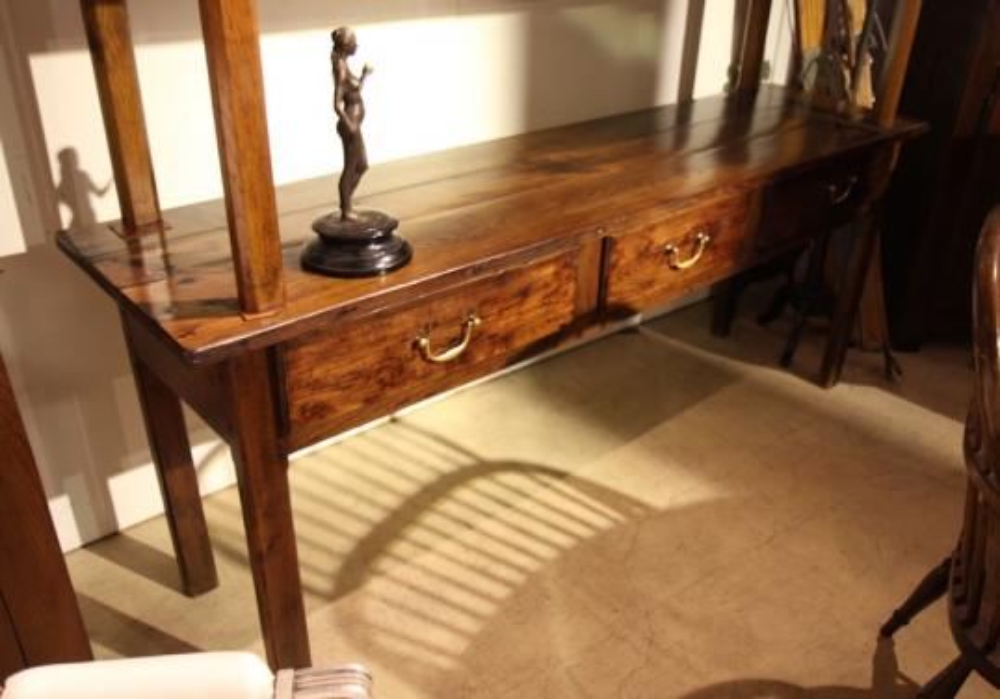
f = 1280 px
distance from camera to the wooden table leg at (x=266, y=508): 232 centimetres
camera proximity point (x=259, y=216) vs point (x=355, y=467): point (x=259, y=216)
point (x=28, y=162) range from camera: 258 centimetres
